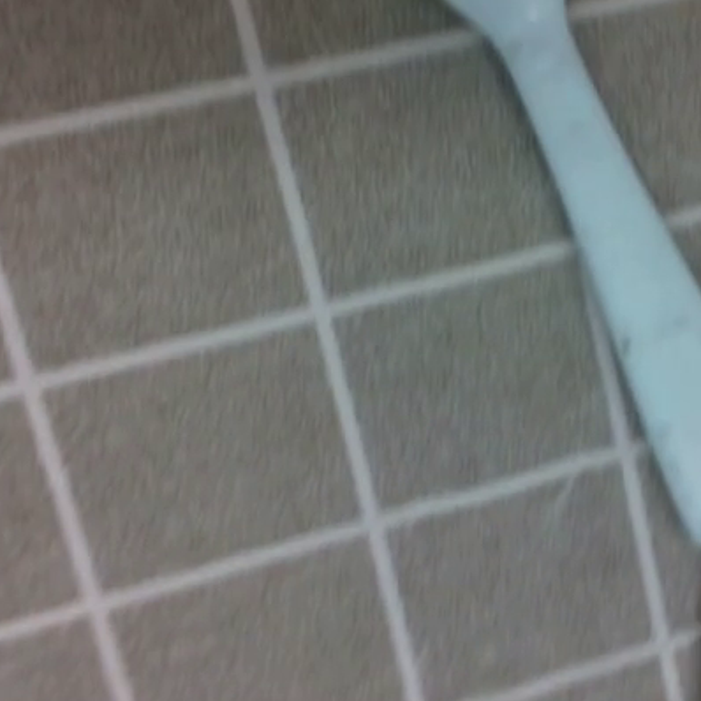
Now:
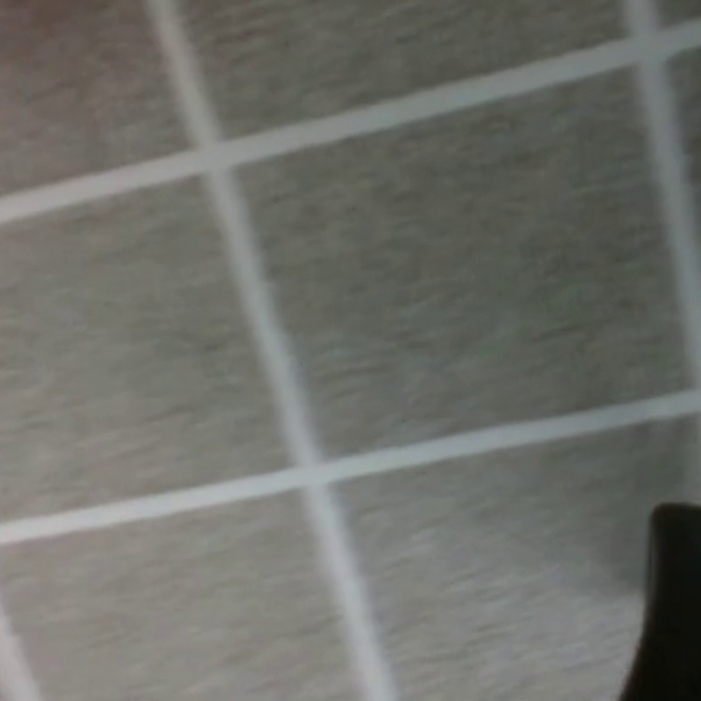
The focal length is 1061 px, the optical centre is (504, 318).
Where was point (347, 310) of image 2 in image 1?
[57, 259]
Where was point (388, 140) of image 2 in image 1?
[90, 138]
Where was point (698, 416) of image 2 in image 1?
[312, 328]
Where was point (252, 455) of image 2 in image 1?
out of view
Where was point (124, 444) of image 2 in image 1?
out of view
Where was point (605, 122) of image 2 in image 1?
[242, 131]
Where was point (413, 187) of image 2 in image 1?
[108, 171]
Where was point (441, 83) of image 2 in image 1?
[129, 102]
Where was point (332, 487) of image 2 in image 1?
[41, 395]
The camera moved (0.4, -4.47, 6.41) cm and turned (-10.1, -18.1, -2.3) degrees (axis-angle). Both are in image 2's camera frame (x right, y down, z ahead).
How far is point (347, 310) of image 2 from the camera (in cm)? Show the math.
Same point in image 1: (57, 259)
Lens distortion: small
With the camera's turn undone = (57, 259) rotated by (10.1, 18.1, 2.3) degrees = (416, 67)
Shift in y = 67 - 310 = -243 px
Pixels from centre = 67 - 318 = -251 px
Depth = (focal length · move down - pixels from centre · move ahead) / shift = (1061 · (-4.47) - (-251) · 6.41) / (-243) = (-4742.67 - (-1608.91)) / (-243) = -3133.76 / (-243) = 12.9 cm
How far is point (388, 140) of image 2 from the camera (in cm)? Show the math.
Same point in image 1: (90, 138)
Lens distortion: small
With the camera's turn undone = (90, 138) rotated by (10.1, 18.1, 2.3) degrees = (446, -54)
Shift in y = -54 - 140 = -194 px
Pixels from centre = -54 - 318 = -372 px
Depth = (focal length · move down - pixels from centre · move ahead) / shift = (1061 · (-4.47) - (-372) · 6.41) / (-194) = (-4742.67 - (-2384.52)) / (-194) = -2358.15 / (-194) = 12.2 cm
